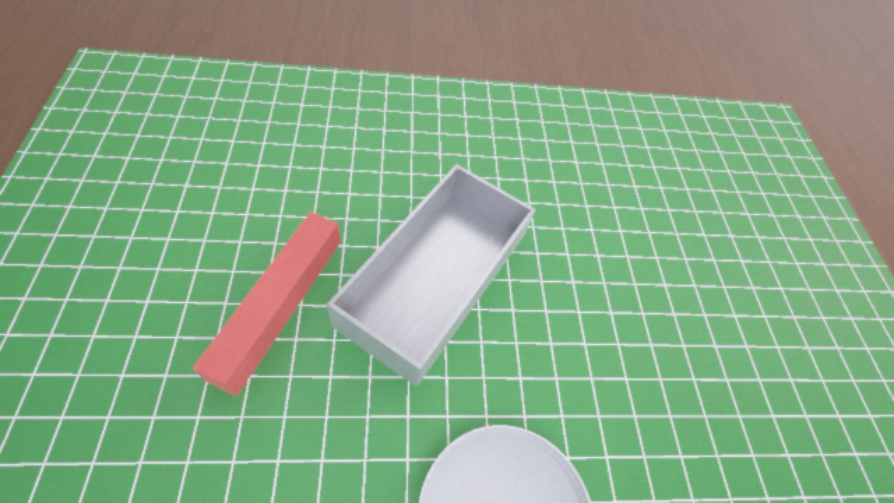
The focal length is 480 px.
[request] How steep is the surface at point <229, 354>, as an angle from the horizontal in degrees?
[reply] 0°
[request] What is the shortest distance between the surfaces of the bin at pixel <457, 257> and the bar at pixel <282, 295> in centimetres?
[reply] 3cm
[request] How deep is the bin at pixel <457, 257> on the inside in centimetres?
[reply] 3cm
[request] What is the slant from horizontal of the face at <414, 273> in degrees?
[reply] 0°
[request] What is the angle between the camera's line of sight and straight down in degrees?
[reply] 33°
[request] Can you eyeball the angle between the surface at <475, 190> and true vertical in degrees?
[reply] 0°
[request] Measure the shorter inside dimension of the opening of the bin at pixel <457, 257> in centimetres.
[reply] 6cm
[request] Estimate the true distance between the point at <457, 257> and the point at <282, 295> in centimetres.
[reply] 12cm
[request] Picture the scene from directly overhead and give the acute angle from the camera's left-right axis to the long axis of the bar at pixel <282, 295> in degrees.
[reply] 67°
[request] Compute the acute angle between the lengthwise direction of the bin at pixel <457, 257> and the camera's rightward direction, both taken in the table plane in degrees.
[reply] 57°
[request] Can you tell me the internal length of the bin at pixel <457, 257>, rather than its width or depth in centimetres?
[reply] 13cm
